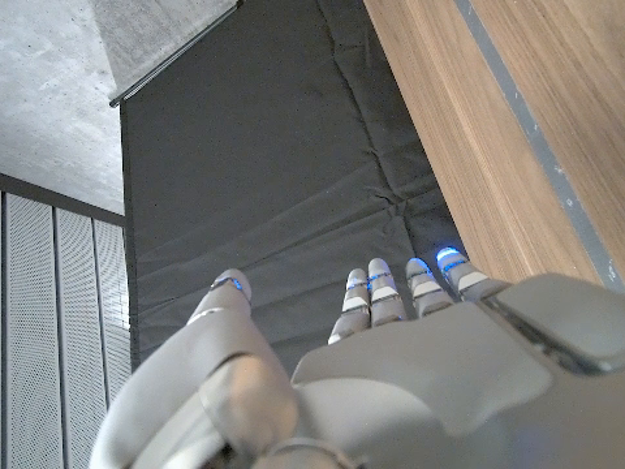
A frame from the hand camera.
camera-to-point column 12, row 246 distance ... 49.4 inches
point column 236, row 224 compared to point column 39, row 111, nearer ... point column 236, row 224
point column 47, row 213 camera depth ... 56.5 inches
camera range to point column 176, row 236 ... 32.7 inches
